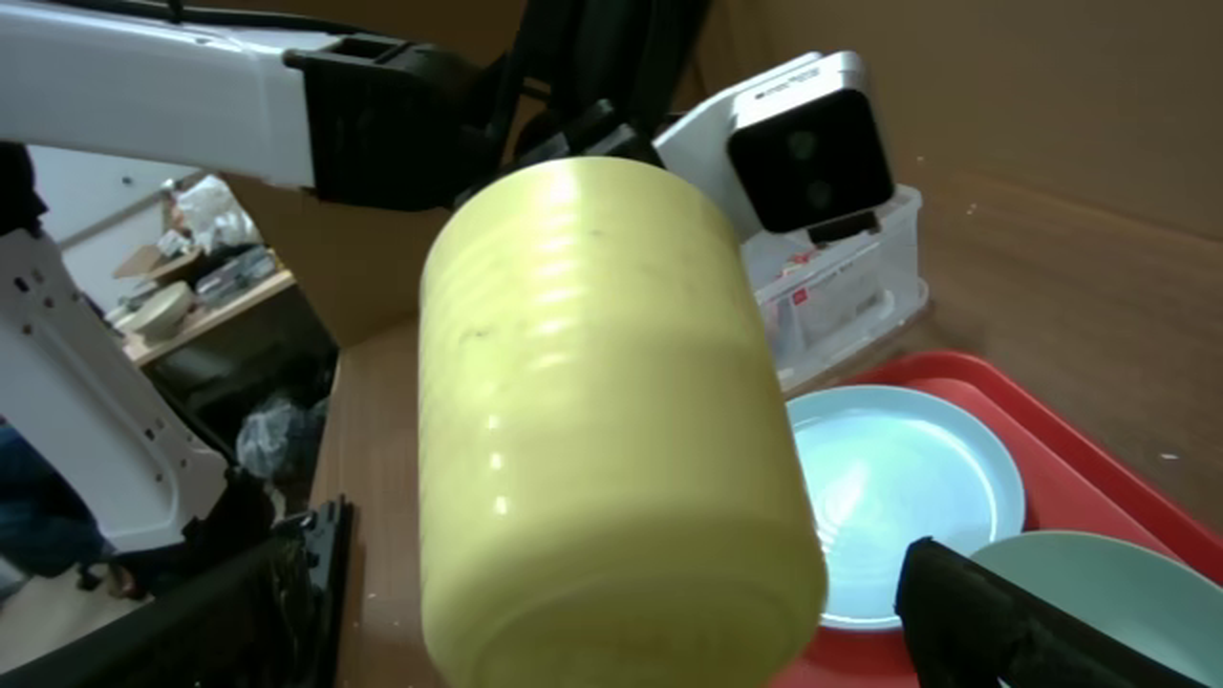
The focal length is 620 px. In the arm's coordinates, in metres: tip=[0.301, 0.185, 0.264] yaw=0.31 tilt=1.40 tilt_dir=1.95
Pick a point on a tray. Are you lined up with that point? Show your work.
Tray: at (1078, 484)
Spot straight below the gripper: (604, 569)
Error right in the picture ≈ 0.186 m
Error up in the picture ≈ 0.187 m
Picture right, in the arm's axes = (cos(yaw), sin(yaw)) = (cos(0.31), sin(0.31)) = (0.952, 0.305)
Picture up, in the arm's axes = (-sin(yaw), cos(yaw)) = (-0.305, 0.952)
Move = error right * picture right + error up * picture up = 0.186 * (0.952, 0.305) + 0.187 * (-0.305, 0.952) = (0.120, 0.235) m
New position = tip + move = (0.301, 0.185) + (0.120, 0.235) = (0.421, 0.420) m
Length of the move = sqrt(0.120^2 + 0.235^2) = 0.264 m
Lined up (within 0.02 m)? 0.264 >= 0.02, so no
